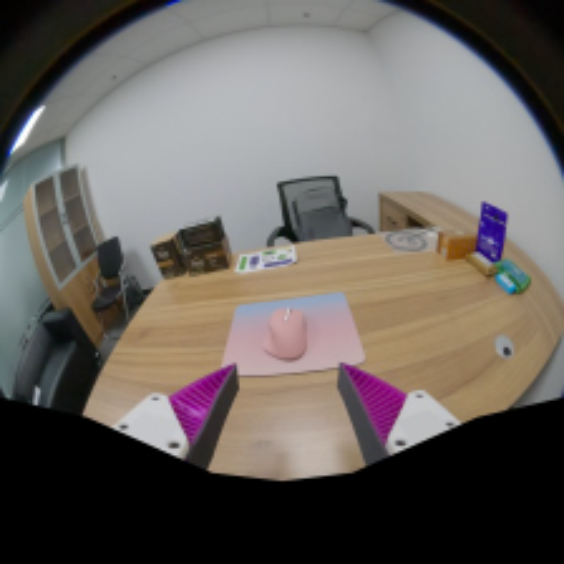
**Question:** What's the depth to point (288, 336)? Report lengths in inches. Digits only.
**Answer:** 15.1

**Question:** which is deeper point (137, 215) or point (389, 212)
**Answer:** point (137, 215)

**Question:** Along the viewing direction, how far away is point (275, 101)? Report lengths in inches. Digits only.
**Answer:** 52.4

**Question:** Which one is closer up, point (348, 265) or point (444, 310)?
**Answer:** point (444, 310)

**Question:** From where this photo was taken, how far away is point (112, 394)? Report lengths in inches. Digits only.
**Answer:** 12.8

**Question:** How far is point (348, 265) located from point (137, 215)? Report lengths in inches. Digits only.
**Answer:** 84.2

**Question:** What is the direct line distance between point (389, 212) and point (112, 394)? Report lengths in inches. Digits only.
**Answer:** 63.7

